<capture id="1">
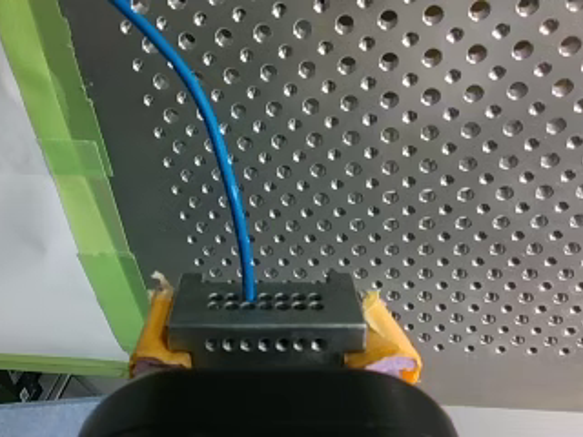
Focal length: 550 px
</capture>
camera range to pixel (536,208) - 315 millimetres
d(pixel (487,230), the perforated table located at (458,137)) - 65 millimetres
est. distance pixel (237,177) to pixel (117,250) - 114 millimetres
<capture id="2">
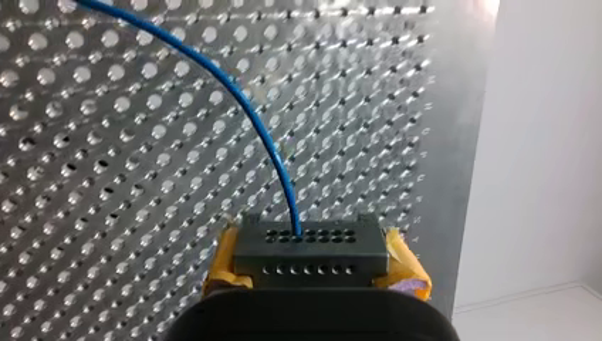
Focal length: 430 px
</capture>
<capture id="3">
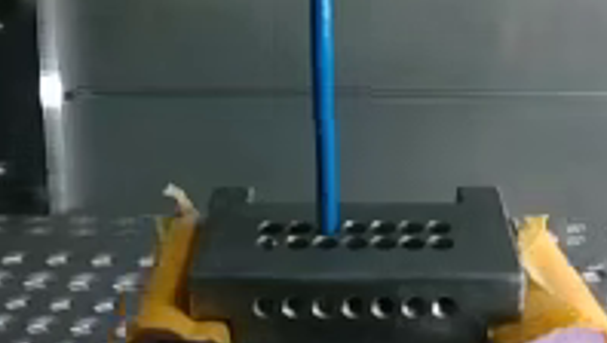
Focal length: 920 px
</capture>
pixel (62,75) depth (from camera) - 380 millimetres
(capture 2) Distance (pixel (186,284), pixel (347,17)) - 234 millimetres
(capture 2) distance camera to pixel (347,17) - 294 millimetres
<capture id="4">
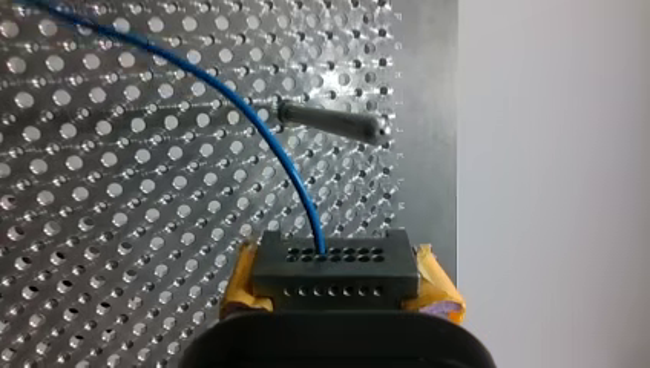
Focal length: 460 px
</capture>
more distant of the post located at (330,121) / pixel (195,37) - pixel (195,37)
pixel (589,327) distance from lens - 469 millimetres
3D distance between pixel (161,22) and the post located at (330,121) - 141 millimetres
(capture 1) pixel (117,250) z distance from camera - 380 millimetres
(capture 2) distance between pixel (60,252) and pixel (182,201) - 92 millimetres
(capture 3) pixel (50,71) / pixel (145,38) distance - 42 millimetres
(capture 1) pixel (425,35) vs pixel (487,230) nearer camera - pixel (425,35)
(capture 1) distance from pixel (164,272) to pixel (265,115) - 149 millimetres
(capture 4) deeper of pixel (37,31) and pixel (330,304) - pixel (37,31)
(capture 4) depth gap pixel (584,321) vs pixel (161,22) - 179 millimetres
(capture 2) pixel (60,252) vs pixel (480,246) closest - pixel (60,252)
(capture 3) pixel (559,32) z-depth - 337 millimetres
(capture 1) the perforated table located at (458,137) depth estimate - 295 millimetres
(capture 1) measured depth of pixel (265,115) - 302 millimetres
